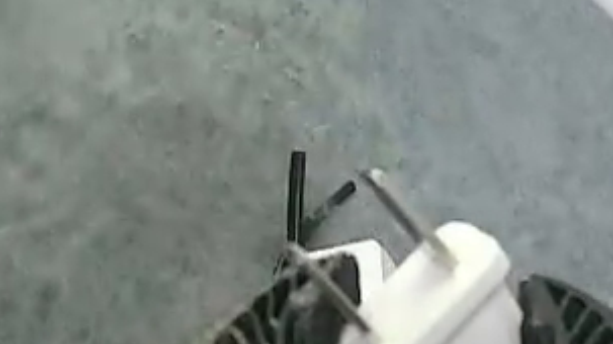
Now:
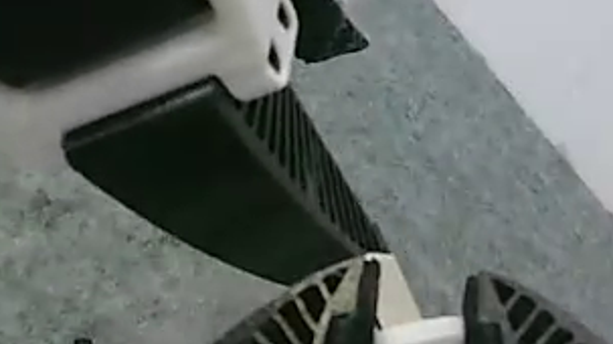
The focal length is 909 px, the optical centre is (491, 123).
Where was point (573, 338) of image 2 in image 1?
on the gripper
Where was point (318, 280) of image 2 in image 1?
on the gripper
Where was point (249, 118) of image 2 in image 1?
moved
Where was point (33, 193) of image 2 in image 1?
out of view
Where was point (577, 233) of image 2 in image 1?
[534, 10]
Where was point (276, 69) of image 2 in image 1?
moved
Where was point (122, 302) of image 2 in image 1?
out of view
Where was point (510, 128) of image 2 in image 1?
out of view
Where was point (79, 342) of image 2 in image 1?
out of view
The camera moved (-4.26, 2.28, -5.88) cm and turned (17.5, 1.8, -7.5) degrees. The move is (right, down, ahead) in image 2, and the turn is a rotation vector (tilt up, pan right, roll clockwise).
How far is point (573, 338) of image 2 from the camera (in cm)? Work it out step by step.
Same point in image 1: it moves with the camera, so can't triangulate
Estimated depth ≈ 10.7 cm
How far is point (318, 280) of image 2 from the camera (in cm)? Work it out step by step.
Same point in image 1: it moves with the camera, so can't triangulate
Estimated depth ≈ 11.8 cm
